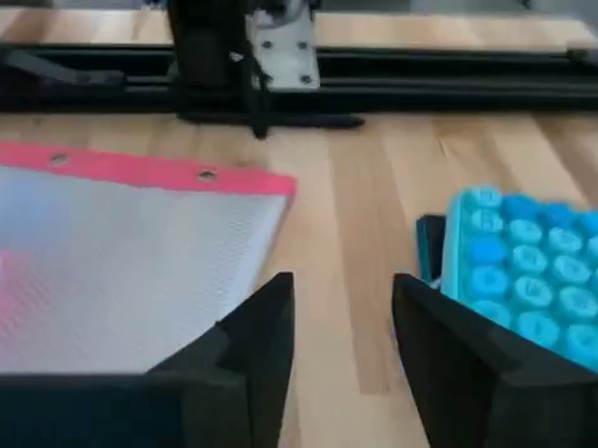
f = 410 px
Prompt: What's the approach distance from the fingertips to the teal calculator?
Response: Roughly 78mm ahead of the tips.

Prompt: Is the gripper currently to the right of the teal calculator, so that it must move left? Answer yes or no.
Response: No.

